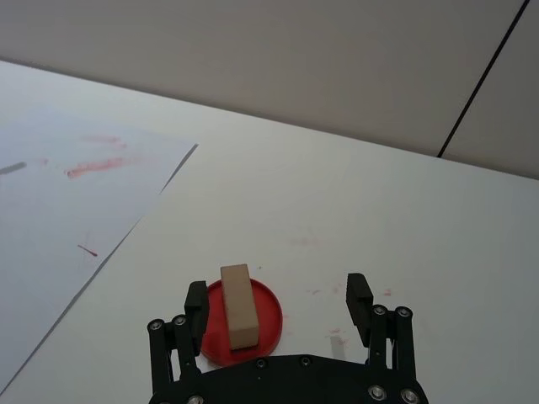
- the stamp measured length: 5.1 centimetres.
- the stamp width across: 1.8 centimetres.
